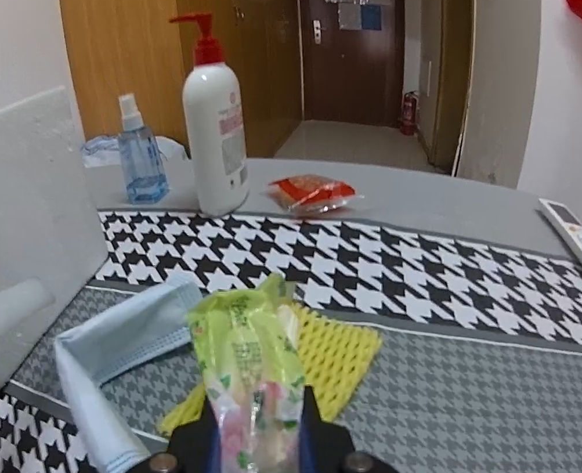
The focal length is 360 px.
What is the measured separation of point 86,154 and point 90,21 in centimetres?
63.5

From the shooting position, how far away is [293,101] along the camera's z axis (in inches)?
129.79

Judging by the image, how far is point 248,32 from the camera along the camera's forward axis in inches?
75.32

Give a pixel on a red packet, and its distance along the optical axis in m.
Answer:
[311,192], 0.333 m

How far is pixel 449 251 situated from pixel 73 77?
5.662 ft

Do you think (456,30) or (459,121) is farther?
(459,121)

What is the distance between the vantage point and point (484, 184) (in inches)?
17.07

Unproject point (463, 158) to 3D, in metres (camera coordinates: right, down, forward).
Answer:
(0.979, -0.480, 1.829)

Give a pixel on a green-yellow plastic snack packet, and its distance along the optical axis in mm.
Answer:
[247,350], 111 mm

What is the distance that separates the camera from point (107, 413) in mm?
122

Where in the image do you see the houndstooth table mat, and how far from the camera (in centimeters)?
(461, 280), 26.1 centimeters

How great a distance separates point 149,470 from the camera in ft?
0.210

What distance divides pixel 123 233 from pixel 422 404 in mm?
309

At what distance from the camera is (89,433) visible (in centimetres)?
11.2

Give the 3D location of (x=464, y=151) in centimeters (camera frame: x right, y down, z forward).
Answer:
(97.8, -51.4, 181.5)

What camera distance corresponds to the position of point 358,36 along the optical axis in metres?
3.205

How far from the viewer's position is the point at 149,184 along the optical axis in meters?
0.383

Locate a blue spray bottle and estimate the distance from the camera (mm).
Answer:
[140,158], 368 mm

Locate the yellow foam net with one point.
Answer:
[335,360]

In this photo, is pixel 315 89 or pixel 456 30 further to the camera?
pixel 315 89

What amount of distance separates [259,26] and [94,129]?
4.268ft

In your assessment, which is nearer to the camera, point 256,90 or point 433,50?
point 256,90

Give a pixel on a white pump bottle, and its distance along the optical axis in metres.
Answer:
(214, 135), 0.308 metres
